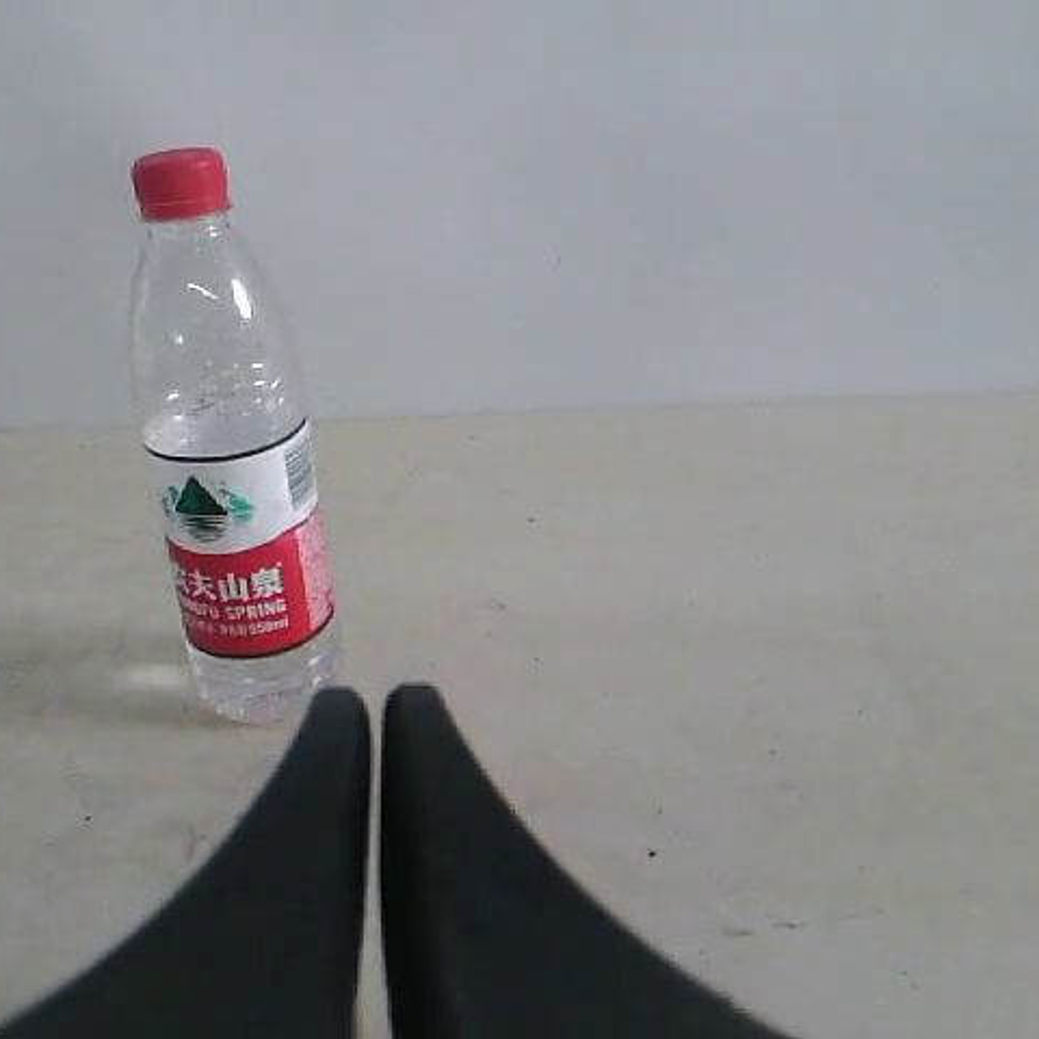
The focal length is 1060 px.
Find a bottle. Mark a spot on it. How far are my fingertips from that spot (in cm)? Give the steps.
Where the fingertips would meet: pixel (379, 759), depth ≈ 12.0 cm
Bottle: pixel (217, 373), depth ≈ 37.9 cm
Forward = object depth - fingertip depth = 37.9 - 12.0 = 25.9 cm
Right of the fingertips ≈ -5.9 cm
Down from the fingertips ≈ -6.8 cm
Distance = √(forward² + right² + down²) = √(25.9² + (-5.9)² + (-6.8)²) = 27.4 cm
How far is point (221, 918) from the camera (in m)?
0.07
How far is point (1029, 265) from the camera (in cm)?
59.4
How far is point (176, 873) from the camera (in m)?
0.38
